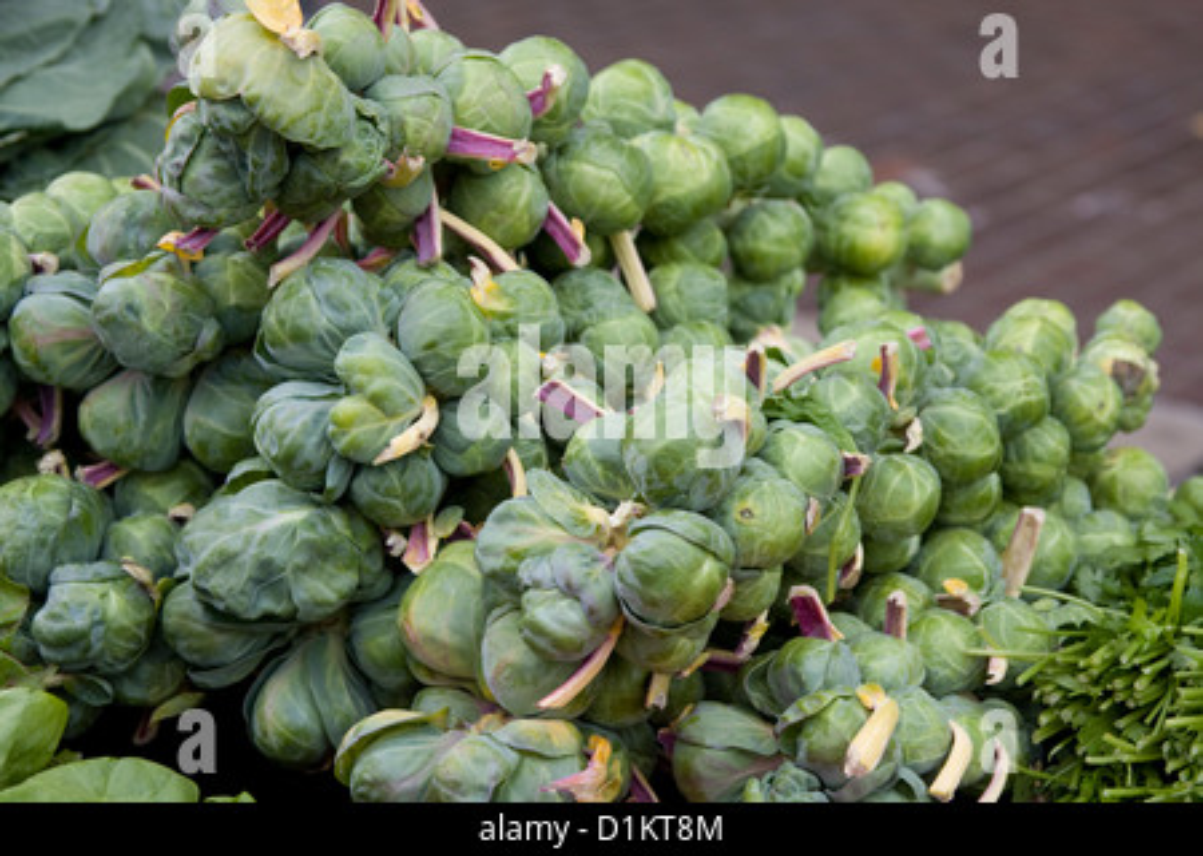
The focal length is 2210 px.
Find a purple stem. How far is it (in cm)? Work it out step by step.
Pixel: (490, 148)
Opposite edges: (447, 140), (536, 153)
Size in pixels = sqrt((536 - 447)^2 + (153 - 140)^2) = 90 px
True size ≈ 2.8 cm
Depth = focal length * true size / size in pixels = 2210 * 2.8 / 90 = 68.8 cm
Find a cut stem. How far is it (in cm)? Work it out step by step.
Pixel: (632, 271)
Opposite edges: (618, 234), (650, 311)
Size in pixels = sqrt((650 - 618)^2 + (311 - 234)^2) = 83 px
True size ≈ 2.9 cm
Depth = focal length * true size / size in pixels = 2210 * 2.9 / 83 = 77.2 cm
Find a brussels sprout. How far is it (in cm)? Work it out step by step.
Pixel: (279, 555)
Opposite edges: (177, 544), (383, 565)
Size in pixels = sqrt((383 - 177)^2 + (565 - 544)^2) = 207 px
True size ≈ 6.1 cm
Depth = focal length * true size / size in pixels = 2210 * 6.1 / 207 = 65.1 cm
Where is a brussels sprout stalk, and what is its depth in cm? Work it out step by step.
Pixel: (872, 731)
Opposite edges: (856, 777), (883, 691)
Size in pixels = sqrt((883 - 856)^2 + (777 - 691)^2) = 90 px
True size ≈ 2.5 cm
Depth = focal length * true size / size in pixels = 2210 * 2.5 / 90 = 61.4 cm
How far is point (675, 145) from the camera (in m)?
0.76
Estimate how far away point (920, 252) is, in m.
0.87
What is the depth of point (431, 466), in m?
0.66
